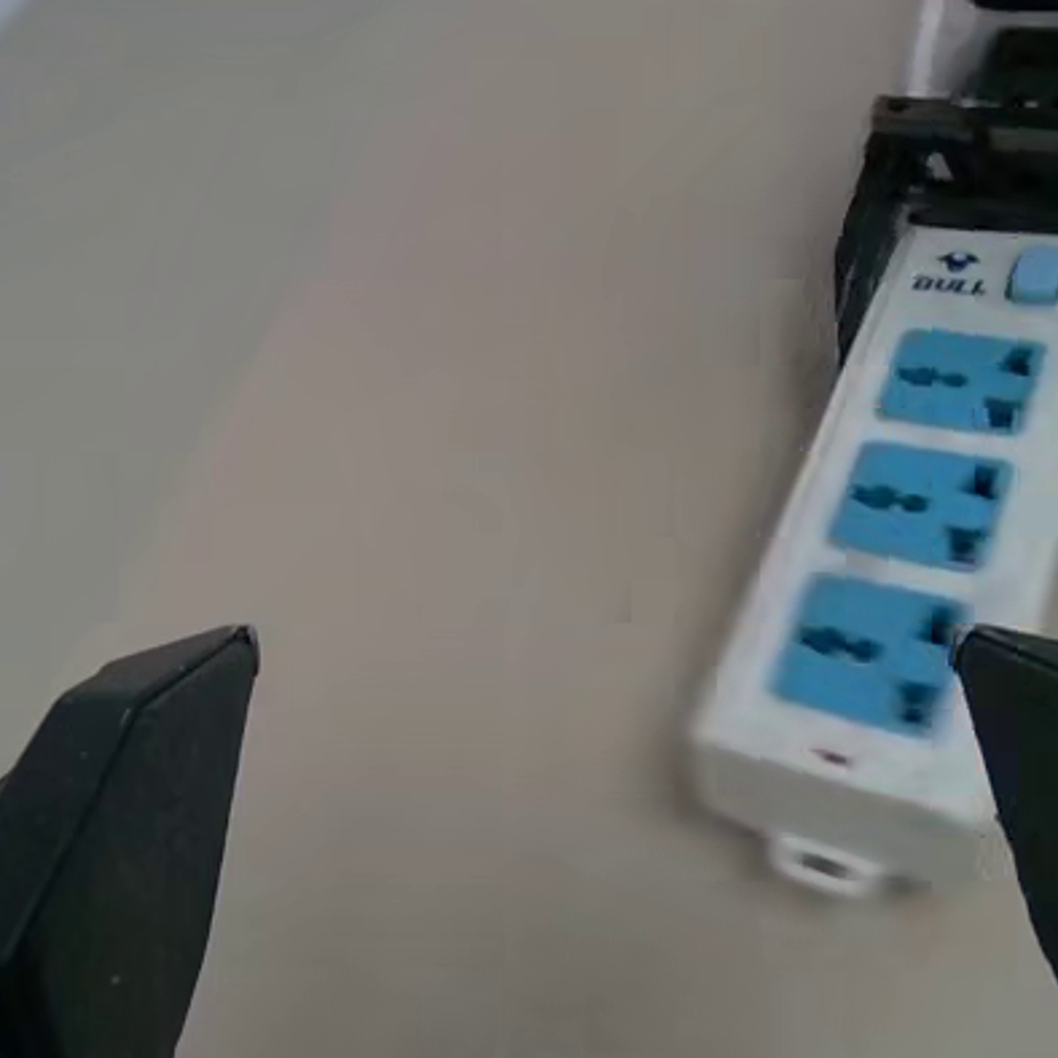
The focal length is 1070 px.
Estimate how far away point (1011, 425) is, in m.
0.24
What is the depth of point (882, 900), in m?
0.23
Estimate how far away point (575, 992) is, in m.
0.23
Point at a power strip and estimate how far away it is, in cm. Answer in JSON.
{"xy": [927, 506], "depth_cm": 23.5}
